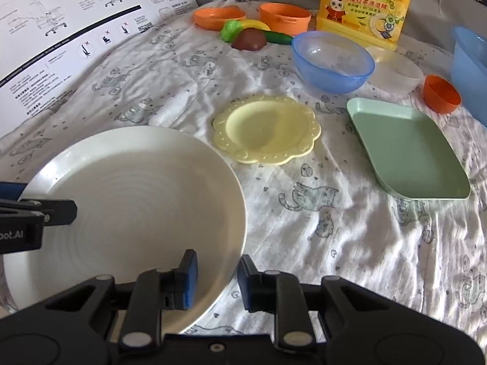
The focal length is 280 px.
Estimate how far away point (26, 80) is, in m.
0.310
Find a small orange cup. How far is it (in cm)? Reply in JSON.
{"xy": [442, 93], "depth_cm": 29.3}
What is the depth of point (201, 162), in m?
0.192
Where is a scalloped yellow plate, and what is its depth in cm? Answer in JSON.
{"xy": [267, 128], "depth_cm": 25.1}
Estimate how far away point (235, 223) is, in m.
0.162
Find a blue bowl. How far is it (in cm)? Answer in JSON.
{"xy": [331, 60], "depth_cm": 32.4}
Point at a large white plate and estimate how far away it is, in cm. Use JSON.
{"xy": [132, 189], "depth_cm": 19.5}
